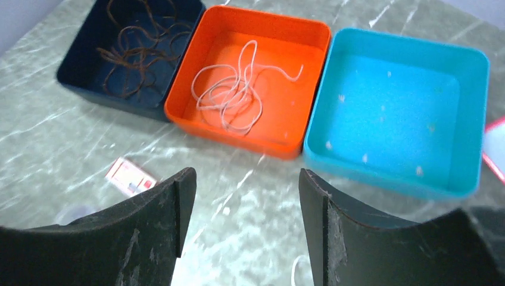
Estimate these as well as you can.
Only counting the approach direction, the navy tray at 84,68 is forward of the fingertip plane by 27 cm.
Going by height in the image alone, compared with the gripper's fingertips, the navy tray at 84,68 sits higher.
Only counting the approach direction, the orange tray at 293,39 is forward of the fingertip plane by 29 cm.
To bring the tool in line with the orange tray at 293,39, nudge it right.
